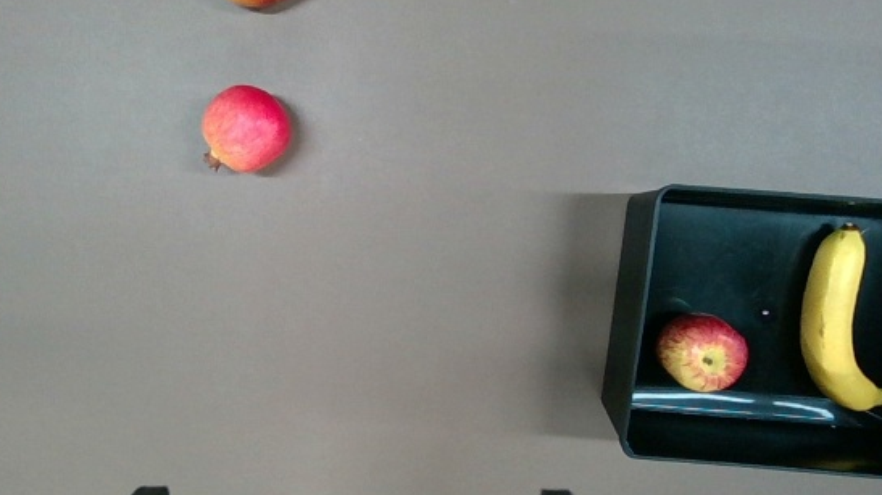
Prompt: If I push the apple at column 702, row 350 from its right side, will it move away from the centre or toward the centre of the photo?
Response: Toward the centre

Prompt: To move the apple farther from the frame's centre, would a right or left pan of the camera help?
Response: Left

